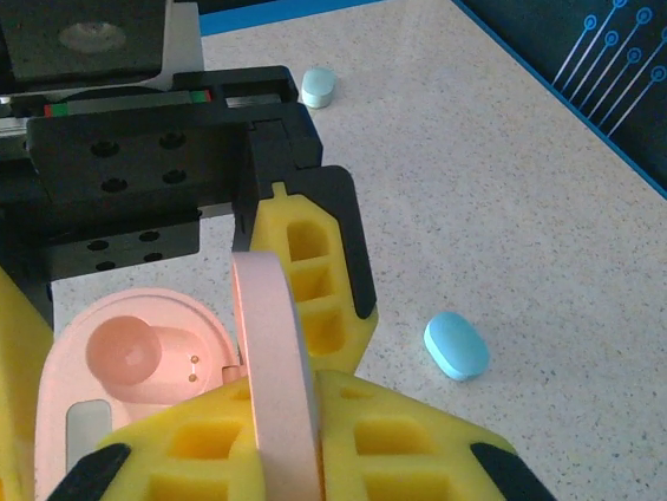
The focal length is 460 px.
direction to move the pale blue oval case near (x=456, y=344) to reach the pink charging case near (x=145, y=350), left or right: left
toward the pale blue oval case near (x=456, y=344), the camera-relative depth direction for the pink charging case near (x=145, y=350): farther
